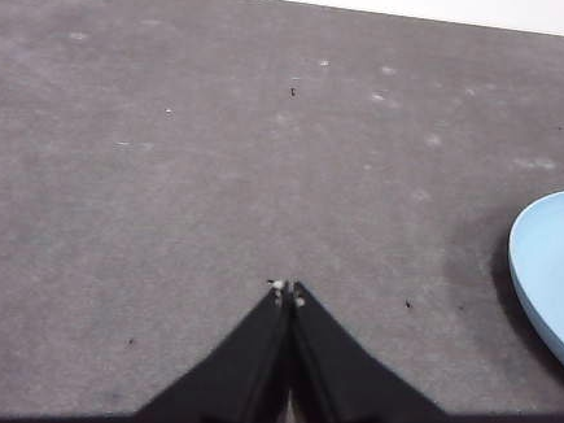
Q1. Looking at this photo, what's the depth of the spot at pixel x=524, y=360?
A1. ~11.4 inches.

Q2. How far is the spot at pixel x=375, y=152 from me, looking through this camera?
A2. ~17.4 inches.

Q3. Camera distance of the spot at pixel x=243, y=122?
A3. ~18.0 inches.

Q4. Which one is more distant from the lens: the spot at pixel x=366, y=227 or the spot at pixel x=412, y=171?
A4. The spot at pixel x=412, y=171.

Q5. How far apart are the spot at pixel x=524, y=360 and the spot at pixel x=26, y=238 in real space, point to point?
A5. ~10.4 inches.

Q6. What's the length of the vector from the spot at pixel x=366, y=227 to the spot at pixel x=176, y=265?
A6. ~4.7 inches.

